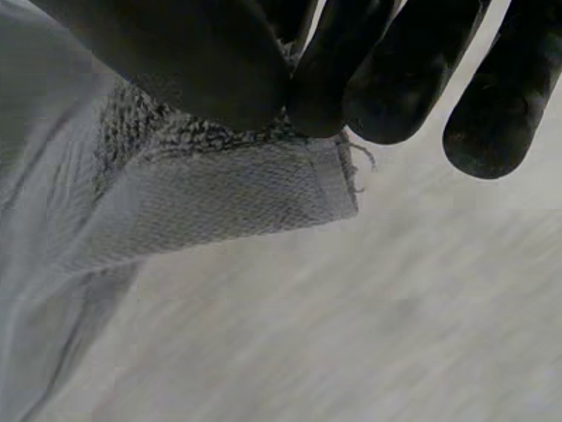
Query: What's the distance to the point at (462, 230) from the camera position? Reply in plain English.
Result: The point at (462, 230) sits about 0.548 meters away.
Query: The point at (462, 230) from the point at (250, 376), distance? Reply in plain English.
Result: Straight line: 0.258 meters.
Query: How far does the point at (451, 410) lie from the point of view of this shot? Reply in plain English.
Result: It's about 0.519 meters away.
